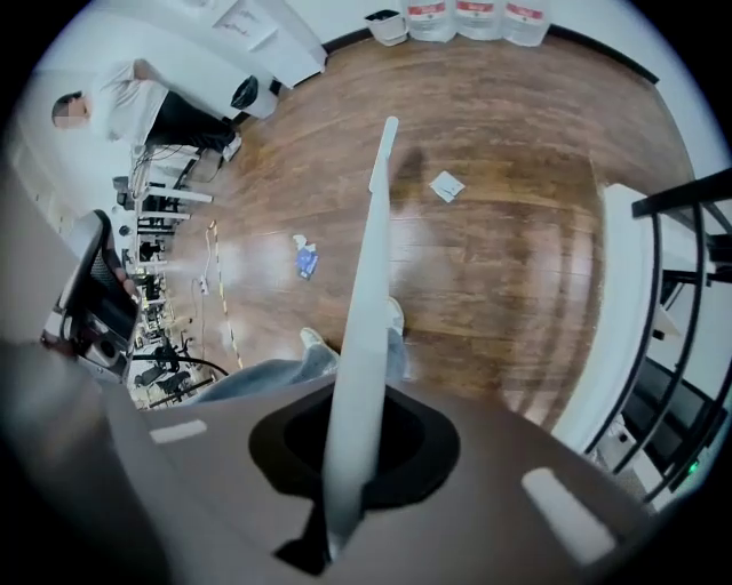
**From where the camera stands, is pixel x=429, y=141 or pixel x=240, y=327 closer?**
pixel x=429, y=141

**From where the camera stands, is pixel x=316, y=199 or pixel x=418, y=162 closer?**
pixel x=418, y=162

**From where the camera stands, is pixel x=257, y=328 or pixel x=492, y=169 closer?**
pixel x=492, y=169

